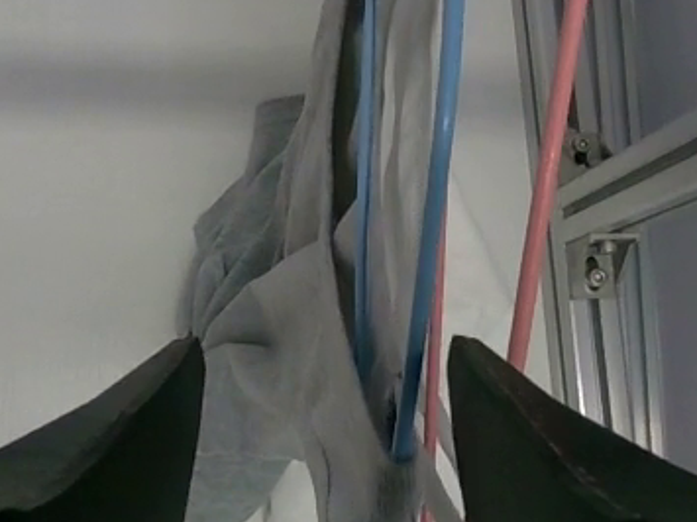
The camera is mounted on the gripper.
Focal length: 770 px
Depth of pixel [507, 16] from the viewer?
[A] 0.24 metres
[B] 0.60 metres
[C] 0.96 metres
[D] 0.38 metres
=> B
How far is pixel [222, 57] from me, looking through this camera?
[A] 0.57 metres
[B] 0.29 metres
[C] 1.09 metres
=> A
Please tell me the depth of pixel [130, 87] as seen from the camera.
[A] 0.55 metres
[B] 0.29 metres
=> A
